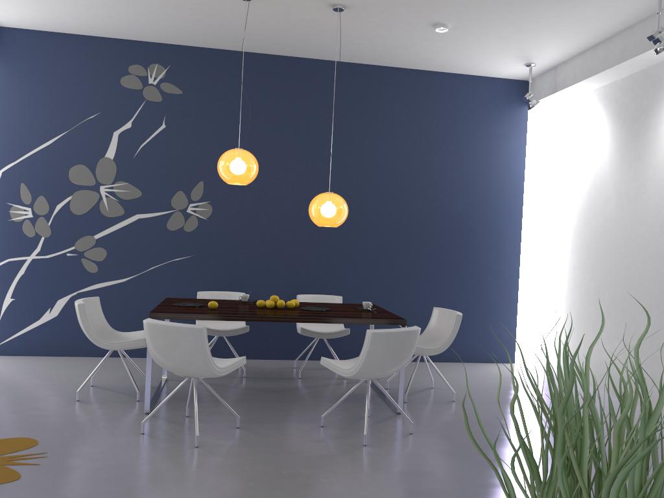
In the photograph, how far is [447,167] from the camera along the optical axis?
22.8 ft

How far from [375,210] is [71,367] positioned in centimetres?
368

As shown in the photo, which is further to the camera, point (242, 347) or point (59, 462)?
point (242, 347)

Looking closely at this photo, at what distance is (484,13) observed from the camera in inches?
202

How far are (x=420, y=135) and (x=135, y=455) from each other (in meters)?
4.80

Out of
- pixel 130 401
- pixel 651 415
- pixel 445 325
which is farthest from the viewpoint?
pixel 445 325

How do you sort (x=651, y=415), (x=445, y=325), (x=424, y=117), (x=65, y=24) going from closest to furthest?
(x=651, y=415)
(x=445, y=325)
(x=65, y=24)
(x=424, y=117)

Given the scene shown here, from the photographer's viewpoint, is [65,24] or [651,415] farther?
[65,24]

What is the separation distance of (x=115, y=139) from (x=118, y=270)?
143 centimetres

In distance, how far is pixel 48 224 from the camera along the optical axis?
6.21 metres

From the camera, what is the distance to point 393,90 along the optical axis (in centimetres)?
681

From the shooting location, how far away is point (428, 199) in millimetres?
6909

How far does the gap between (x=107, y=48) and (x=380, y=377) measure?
15.4 feet

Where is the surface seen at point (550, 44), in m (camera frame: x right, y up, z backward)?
(2.21, 2.07, -5.82)

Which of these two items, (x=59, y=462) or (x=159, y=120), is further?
(x=159, y=120)

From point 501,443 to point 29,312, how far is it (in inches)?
196

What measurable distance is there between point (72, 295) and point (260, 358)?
7.15ft

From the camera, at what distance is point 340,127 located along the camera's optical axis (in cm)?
671

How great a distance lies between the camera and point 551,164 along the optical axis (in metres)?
7.07

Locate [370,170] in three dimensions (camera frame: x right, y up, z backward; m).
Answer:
(0.46, 0.92, -6.79)

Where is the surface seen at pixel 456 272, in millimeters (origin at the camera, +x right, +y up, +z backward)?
(1508, -280, -6986)

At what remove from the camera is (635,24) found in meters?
5.21

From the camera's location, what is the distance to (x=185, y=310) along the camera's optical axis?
460cm
